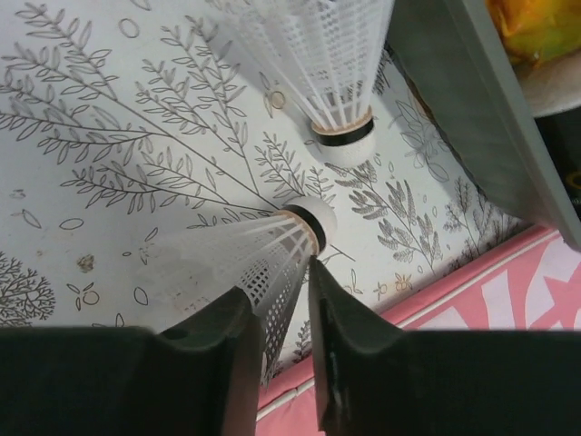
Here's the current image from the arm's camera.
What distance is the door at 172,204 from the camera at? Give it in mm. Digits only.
No door visible
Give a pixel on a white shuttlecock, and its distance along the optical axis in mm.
254,250, 133 mm
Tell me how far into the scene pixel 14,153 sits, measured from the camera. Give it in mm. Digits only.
116
